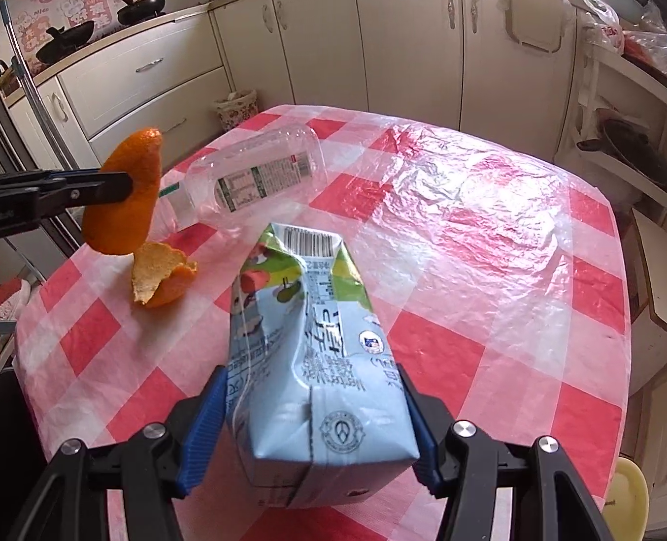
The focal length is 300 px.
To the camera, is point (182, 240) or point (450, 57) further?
point (450, 57)

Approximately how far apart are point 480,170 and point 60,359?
0.417m

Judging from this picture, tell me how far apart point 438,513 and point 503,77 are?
3.541 feet

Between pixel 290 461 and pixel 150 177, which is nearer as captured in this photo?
pixel 290 461

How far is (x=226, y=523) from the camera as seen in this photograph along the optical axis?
9.8 cm

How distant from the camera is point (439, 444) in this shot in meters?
0.069

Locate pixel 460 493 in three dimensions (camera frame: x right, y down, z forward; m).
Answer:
(0.030, 0.048, 0.049)

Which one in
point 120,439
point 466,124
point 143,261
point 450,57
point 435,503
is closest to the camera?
point 435,503

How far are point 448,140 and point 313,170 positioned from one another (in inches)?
7.32

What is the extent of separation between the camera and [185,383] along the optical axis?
15.1 cm

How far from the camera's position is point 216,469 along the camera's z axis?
11.8 centimetres

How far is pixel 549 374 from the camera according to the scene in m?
0.134

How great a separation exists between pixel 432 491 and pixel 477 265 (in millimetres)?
162

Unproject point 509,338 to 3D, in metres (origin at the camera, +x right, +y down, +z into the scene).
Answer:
(0.104, 0.037, 0.153)

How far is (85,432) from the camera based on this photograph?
0.409 ft

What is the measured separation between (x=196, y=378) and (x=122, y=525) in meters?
0.105

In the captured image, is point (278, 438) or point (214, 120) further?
point (214, 120)

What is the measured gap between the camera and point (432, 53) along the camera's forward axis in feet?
2.584

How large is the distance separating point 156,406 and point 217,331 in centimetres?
6.1

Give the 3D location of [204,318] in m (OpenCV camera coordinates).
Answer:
(-0.083, 0.030, 0.182)

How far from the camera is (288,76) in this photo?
44.70 inches

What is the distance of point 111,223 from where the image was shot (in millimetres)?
149

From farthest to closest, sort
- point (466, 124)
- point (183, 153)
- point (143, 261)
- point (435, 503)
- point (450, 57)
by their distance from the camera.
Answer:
point (183, 153) > point (466, 124) > point (450, 57) > point (143, 261) > point (435, 503)
